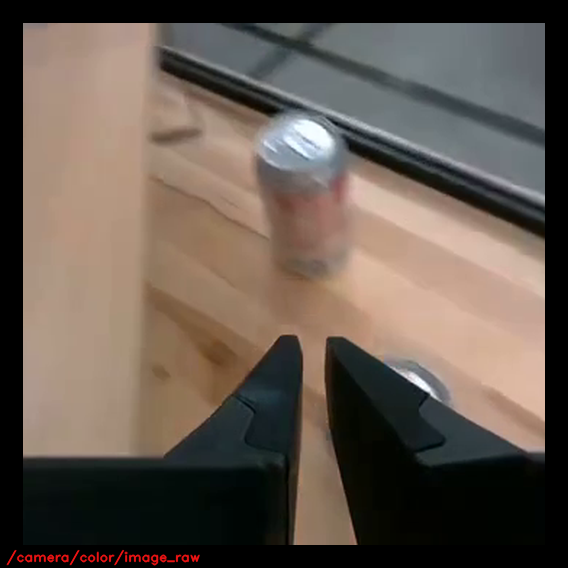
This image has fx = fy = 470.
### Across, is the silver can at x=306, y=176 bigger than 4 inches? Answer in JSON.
{"answer": false}

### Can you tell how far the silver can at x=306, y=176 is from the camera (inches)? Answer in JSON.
{"answer_in": 11.6}

